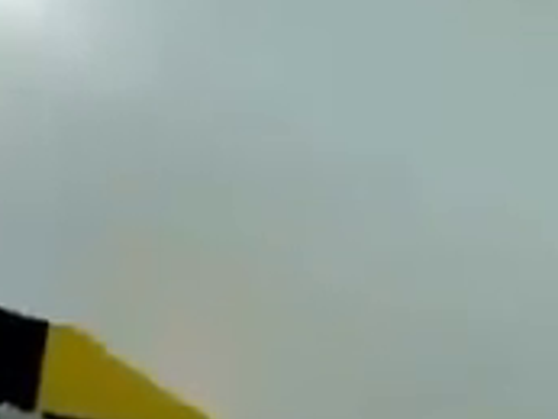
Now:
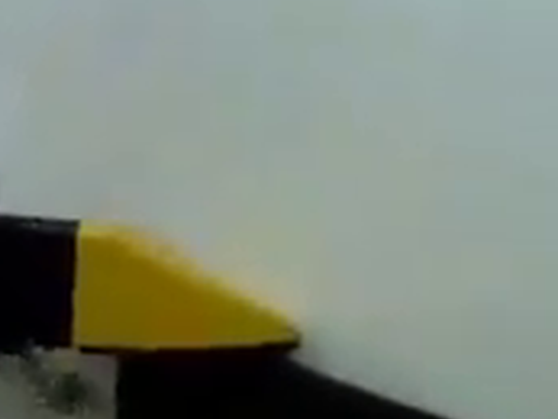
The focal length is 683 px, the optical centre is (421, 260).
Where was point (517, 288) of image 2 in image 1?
[417, 388]
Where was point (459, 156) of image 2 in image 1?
[372, 280]
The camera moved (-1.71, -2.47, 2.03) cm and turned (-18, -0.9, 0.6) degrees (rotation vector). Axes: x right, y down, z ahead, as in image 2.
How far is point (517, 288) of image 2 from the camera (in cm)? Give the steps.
In image 1: (417, 388)
Lens distortion: small
Without the rotation = (417, 388) rotated by (18, 0.9, -0.6) degrees = (428, 171)
Shift in y = 171 - 288 = -117 px
Pixels from centre = 171 - 260 = -89 px
Depth = (focal length · move down - pixels from centre · move ahead) / shift = (683 · (-2.47) - (-89) · 2.03) / (-117) = (-1687.01 - (-180.67)) / (-117) = -1506.34 / (-117) = 12.9 cm
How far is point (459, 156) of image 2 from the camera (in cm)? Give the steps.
In image 1: (372, 280)
Lens distortion: small
Without the rotation = (372, 280) rotated by (18, 0.9, -0.6) degrees = (380, 61)
Shift in y = 61 - 156 = -95 px
Pixels from centre = 61 - 260 = -199 px
Depth = (focal length · move down - pixels from centre · move ahead) / shift = (683 · (-2.47) - (-199) · 2.03) / (-95) = (-1687.01 - (-403.97)) / (-95) = -1283.04 / (-95) = 13.5 cm
